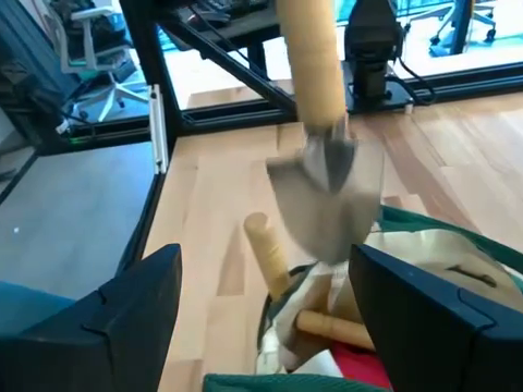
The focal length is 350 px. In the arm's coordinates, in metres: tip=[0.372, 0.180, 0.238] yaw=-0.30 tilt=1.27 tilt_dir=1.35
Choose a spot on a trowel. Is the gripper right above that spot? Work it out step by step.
Trowel: at (326, 163)
Where the gripper would land: below the picture
Error right in the picture ~ 0.024 m
Error up in the picture ~ 0.035 m
Picture right, in the arm's axes = (cos(yaw), sin(yaw)) = (cos(-0.30), sin(-0.30)) = (0.955, -0.296)
Picture up, in the arm's axes = (-sin(yaw), cos(yaw)) = (0.296, 0.955)
Move = error right * picture right + error up * picture up = 0.024 * (0.955, -0.296) + 0.035 * (0.296, 0.955) = (0.033, 0.026) m
Goal = tip + move = (0.372, 0.180) + (0.033, 0.026) = (0.405, 0.206) m
Length of the move = sqrt(0.033**2 + 0.026**2) = 0.042 m
Lined up (within 0.02 m)? 0.042 >= 0.02, so no
